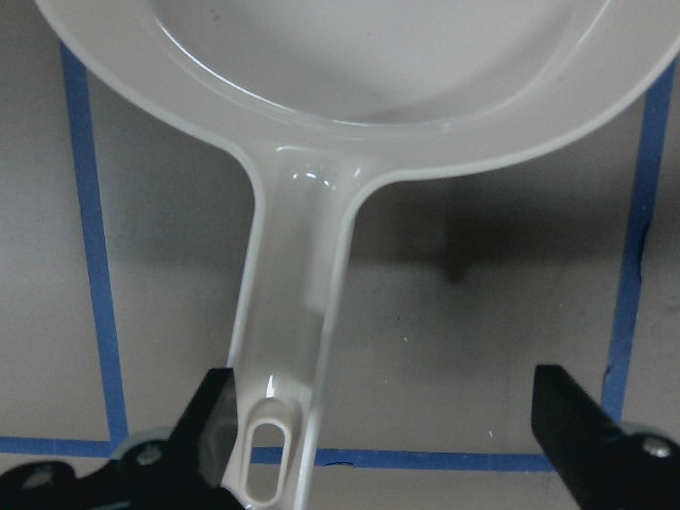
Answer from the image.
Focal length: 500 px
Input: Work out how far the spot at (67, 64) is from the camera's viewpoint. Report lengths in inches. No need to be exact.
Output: 8
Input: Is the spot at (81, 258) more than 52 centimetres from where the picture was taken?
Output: no
